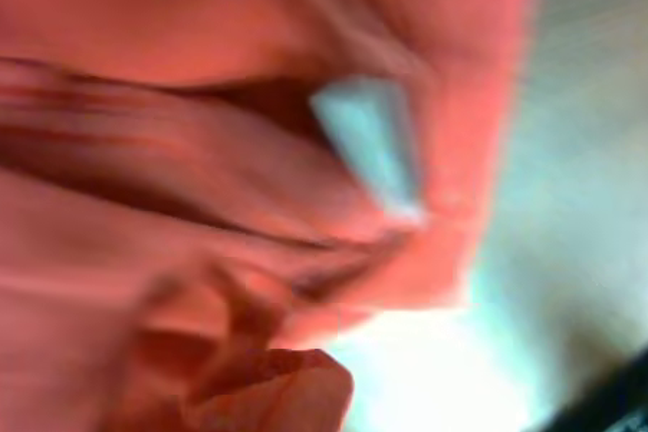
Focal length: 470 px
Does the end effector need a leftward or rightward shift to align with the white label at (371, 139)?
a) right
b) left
a
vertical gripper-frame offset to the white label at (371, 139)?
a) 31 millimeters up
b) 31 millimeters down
a
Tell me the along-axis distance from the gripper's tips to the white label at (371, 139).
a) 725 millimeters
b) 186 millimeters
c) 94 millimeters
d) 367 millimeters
c
